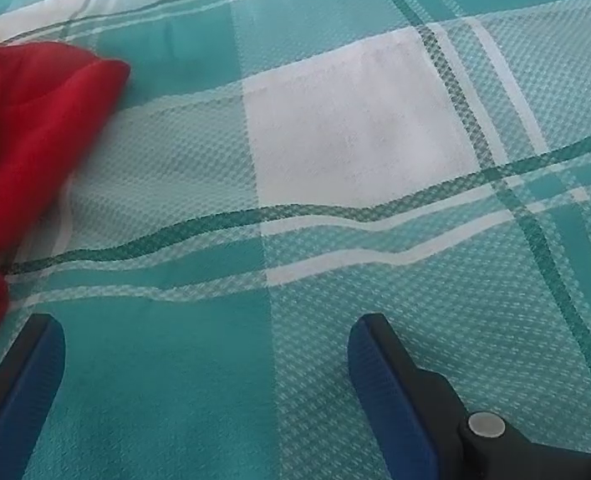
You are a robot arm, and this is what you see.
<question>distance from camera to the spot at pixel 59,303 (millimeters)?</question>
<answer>approximately 143 millimeters</answer>
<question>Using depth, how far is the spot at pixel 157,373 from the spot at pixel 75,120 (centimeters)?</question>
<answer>approximately 11.7 centimeters</answer>
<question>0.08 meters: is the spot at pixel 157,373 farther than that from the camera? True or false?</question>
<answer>true</answer>
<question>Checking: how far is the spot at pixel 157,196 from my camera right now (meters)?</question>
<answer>approximately 0.171 meters</answer>
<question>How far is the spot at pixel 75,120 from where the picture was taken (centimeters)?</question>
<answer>approximately 18.8 centimeters</answer>
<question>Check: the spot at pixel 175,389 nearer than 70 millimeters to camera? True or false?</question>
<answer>false</answer>
